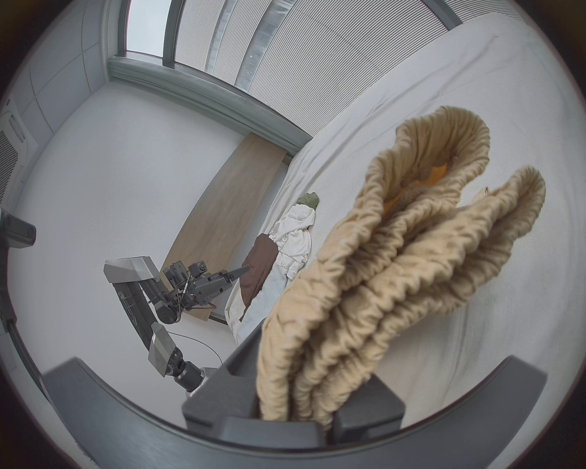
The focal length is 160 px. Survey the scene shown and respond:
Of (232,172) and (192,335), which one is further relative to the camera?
(232,172)

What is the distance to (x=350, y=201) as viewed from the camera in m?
0.39

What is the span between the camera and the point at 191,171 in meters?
1.03

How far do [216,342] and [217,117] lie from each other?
1.80 m

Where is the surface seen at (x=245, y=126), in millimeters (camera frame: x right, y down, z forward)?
(-406, -944, 1185)

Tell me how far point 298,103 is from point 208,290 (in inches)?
53.88

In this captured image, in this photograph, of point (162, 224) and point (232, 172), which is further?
point (232, 172)

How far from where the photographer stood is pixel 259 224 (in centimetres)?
115.6

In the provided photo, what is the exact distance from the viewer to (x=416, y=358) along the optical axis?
0.405 ft

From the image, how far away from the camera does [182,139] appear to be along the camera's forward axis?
1.02 meters

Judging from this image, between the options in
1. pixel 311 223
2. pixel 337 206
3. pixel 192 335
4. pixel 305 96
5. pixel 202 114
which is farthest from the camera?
pixel 202 114

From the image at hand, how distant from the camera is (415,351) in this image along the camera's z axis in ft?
0.42

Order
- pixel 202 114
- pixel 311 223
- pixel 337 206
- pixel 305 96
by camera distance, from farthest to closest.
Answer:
pixel 202 114 → pixel 305 96 → pixel 311 223 → pixel 337 206

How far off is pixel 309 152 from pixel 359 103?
44.5 centimetres

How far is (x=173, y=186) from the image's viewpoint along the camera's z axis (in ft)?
3.14

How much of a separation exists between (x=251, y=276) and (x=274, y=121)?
118.2 cm

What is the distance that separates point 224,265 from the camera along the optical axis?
3.147 ft

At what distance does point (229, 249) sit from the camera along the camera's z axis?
997mm

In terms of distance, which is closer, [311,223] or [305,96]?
[311,223]

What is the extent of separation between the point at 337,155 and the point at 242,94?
1.13 meters

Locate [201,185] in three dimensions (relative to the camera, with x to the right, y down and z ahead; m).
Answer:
(-0.675, -0.374, 1.053)

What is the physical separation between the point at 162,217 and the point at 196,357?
966 millimetres

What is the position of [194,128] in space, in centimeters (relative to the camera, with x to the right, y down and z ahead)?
(-85.4, -92.7, 107.7)
